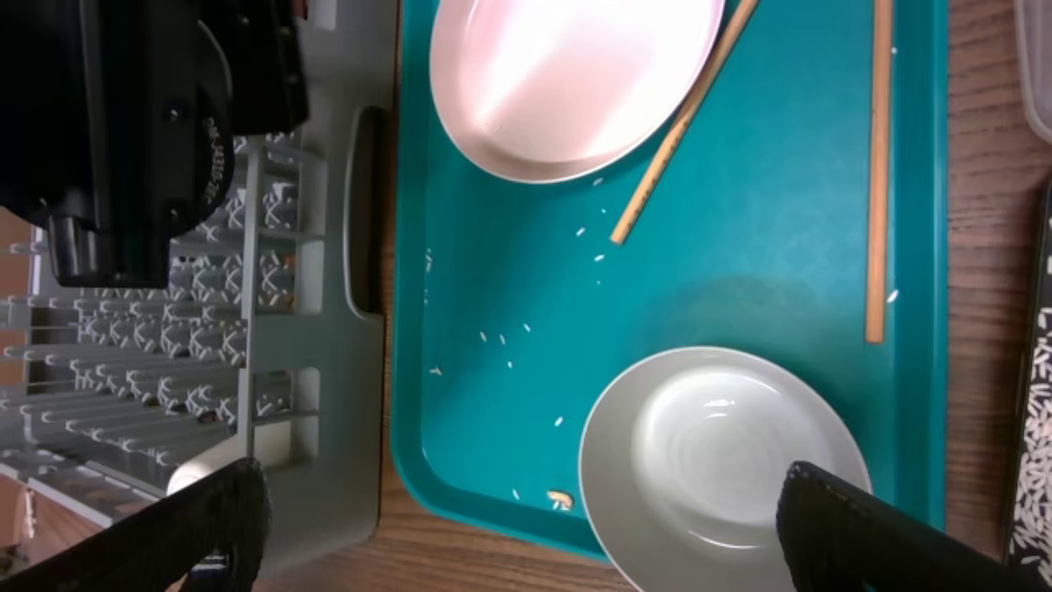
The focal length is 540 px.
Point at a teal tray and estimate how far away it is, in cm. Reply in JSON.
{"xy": [735, 270], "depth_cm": 26.7}
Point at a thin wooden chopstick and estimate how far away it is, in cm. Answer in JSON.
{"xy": [633, 216], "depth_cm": 29.1}
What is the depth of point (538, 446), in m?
0.321
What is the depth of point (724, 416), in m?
0.265
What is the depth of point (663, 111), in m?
0.277
